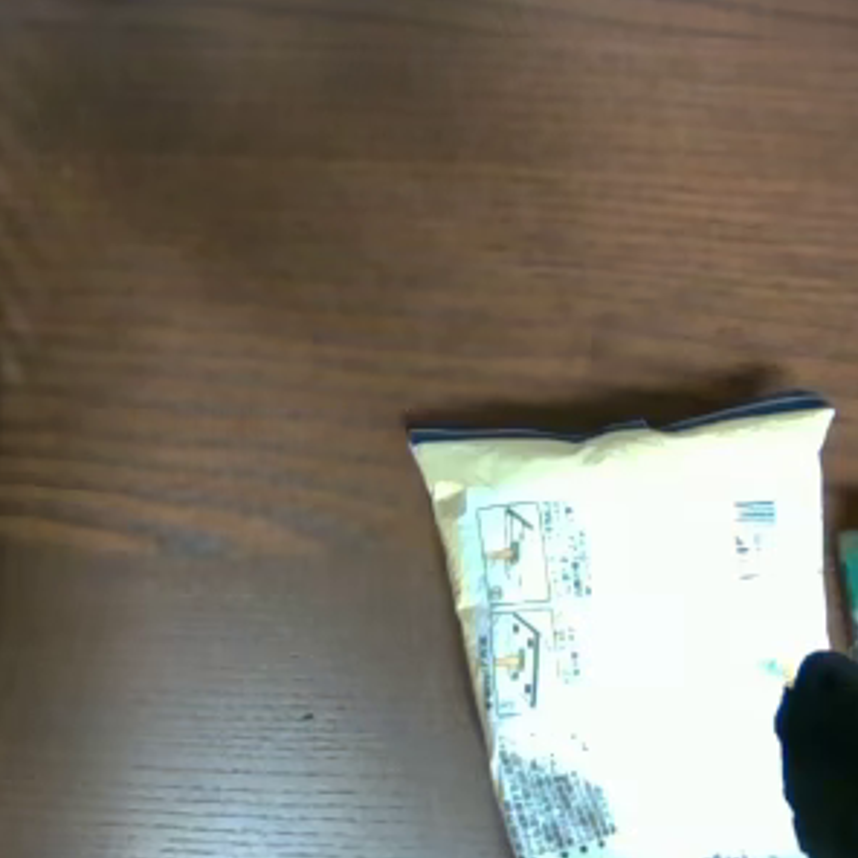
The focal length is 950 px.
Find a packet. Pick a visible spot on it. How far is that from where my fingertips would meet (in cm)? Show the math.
Where the fingertips would meet: pixel (311, 709), depth ≈ 9.5 cm
Packet: pixel (633, 534), depth ≈ 28.7 cm
Forward = object depth − fingertip depth = 28.7 − 9.5 = 19.2 cm
Right of the fingertips ≈ 9.6 cm
Down from the fingertips ≈ 1.5 cm
Total distance = √(forward² + right² + down²) = √(19.2² + 9.6² + 1.5²) = 21.5 cm
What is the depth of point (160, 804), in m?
0.313
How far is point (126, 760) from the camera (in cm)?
31.6
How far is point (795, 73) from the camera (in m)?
0.352
